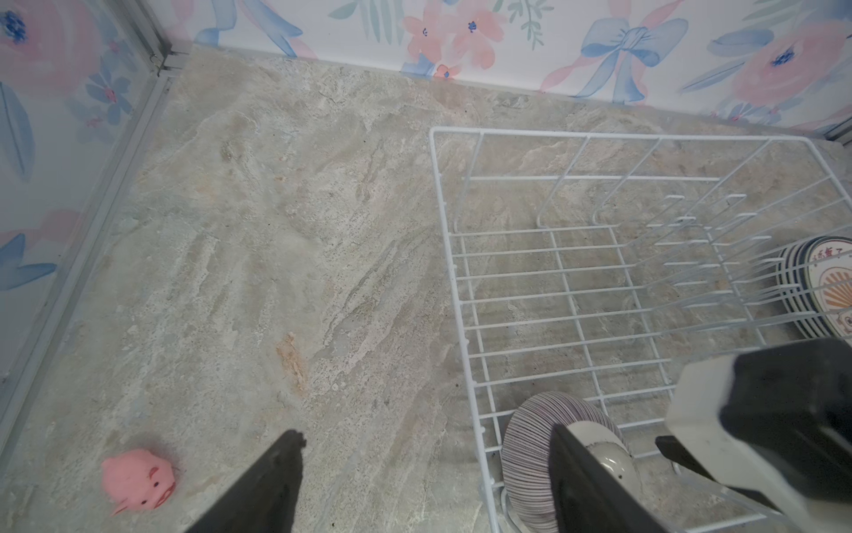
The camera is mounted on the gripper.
Question: The pink pig toy at x=138, y=479 within 40 cm of the fingers' ends?
Answer: Yes

